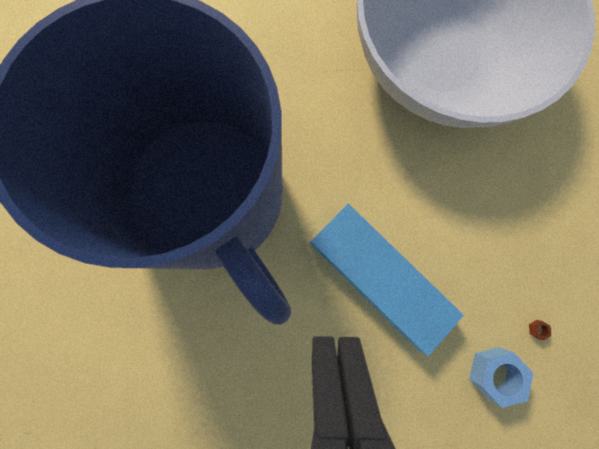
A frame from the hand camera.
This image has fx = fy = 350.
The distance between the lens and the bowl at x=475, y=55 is 22 centimetres.
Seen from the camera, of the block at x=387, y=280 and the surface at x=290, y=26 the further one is the surface at x=290, y=26.
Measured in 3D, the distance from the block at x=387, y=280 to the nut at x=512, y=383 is 9 centimetres.
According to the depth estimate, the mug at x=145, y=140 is 20 centimetres from the camera.
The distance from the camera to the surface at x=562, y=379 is 20 centimetres.
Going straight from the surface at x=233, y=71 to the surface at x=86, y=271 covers 14 centimetres.
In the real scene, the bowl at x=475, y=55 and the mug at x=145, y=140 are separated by 21 centimetres, point to point.
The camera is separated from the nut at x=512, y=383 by 19 centimetres.
